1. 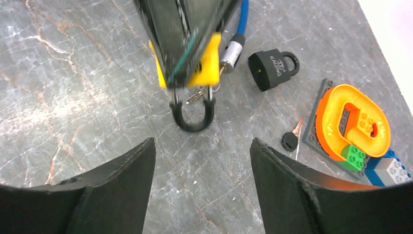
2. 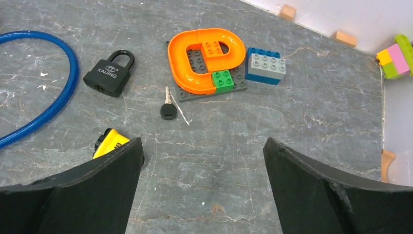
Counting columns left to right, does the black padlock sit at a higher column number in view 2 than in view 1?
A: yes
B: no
B

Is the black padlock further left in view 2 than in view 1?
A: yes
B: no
A

